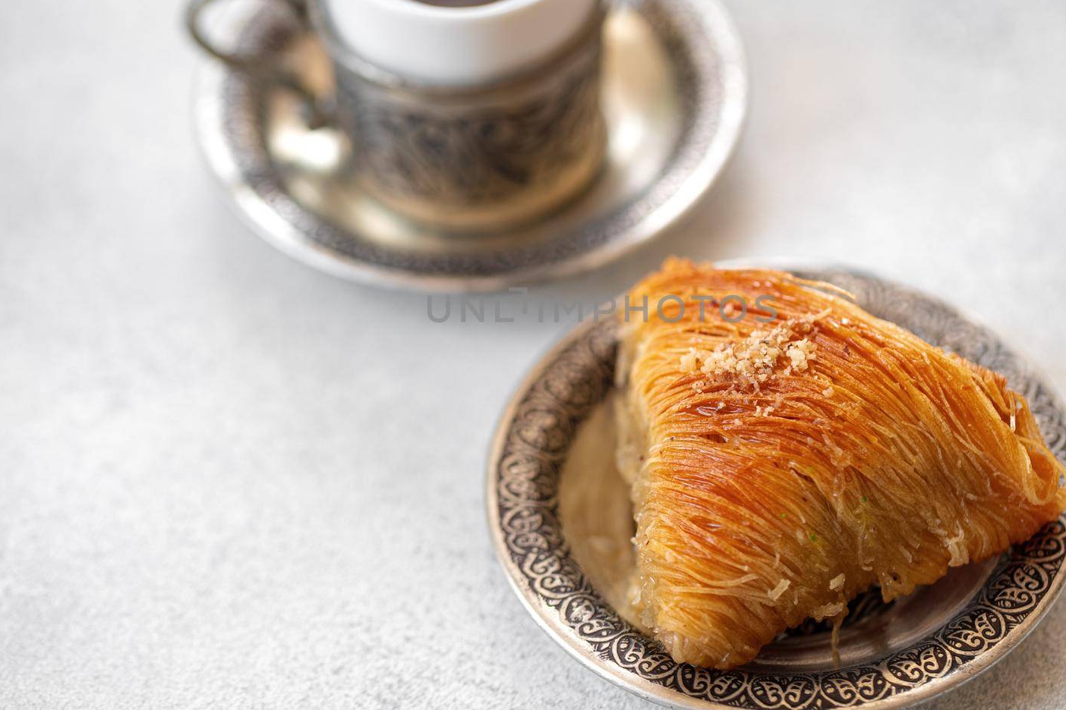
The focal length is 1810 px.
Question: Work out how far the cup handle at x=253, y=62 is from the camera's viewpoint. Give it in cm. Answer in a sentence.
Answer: That's 39.7 cm.

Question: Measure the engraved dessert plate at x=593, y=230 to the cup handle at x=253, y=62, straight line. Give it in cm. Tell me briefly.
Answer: Around 8.4 cm, point to point.

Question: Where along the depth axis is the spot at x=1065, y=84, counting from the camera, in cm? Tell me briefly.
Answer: 43.1 cm, roughly.

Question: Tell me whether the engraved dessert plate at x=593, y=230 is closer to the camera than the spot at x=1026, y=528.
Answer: No.

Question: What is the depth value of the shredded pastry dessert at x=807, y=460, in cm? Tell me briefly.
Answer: 31.6 cm, roughly.

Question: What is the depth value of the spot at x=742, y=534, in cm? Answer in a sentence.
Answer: The camera is 31.4 cm from the spot at x=742, y=534.

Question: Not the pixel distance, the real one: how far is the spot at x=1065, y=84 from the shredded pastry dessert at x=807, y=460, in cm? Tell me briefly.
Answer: approx 15.9 cm

